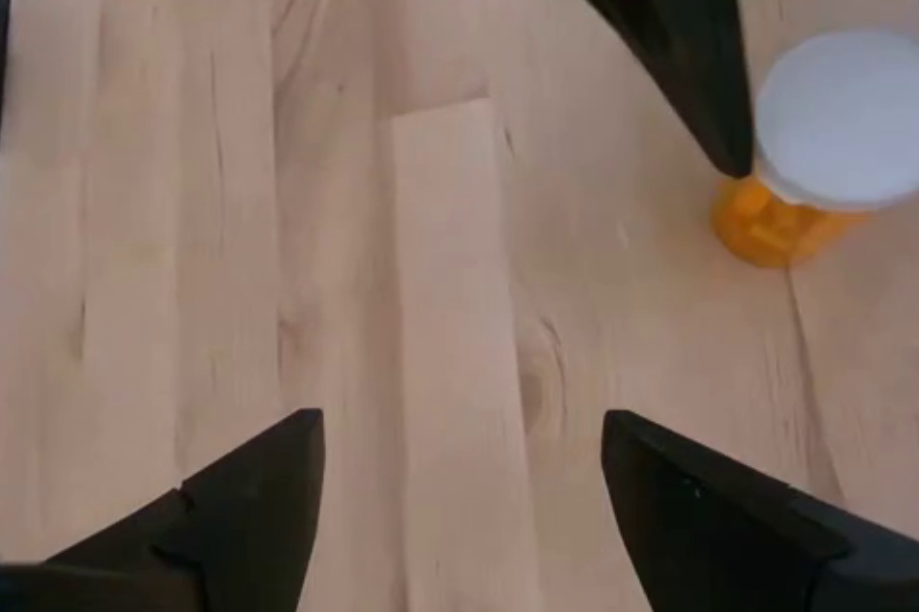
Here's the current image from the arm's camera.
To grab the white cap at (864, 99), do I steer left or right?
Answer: right
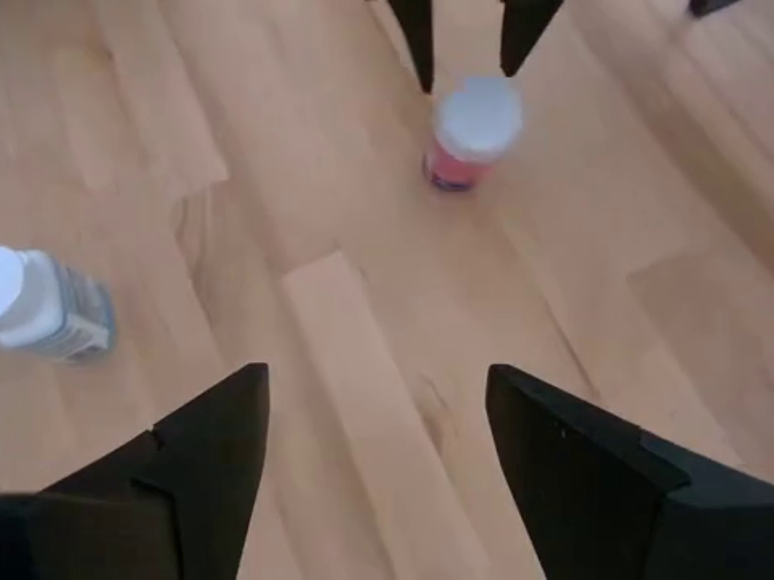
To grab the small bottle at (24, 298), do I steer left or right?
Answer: left
